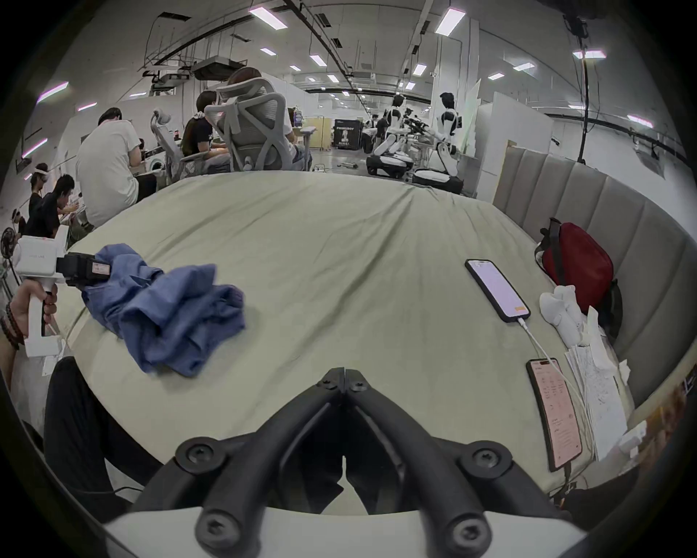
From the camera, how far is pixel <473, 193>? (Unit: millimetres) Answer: 2543 mm
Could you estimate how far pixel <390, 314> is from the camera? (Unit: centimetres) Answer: 26.9 cm
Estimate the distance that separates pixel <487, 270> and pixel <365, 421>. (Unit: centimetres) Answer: 41.3 cm
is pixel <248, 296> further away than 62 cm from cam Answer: No
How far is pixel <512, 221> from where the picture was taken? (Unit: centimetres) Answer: 69.1 cm
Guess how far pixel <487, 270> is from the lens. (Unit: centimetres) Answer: 36.2 cm
